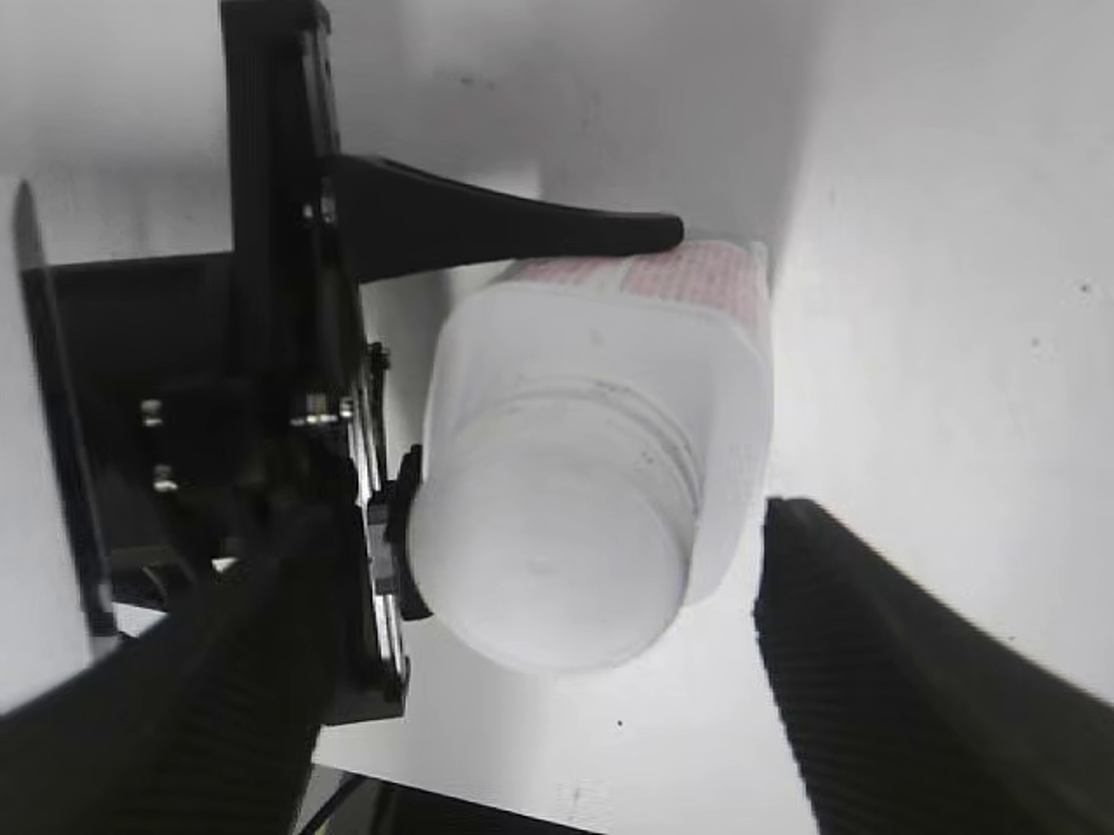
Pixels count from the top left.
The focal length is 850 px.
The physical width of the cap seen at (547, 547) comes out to 0.04 metres.
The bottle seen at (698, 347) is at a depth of 0.13 metres.
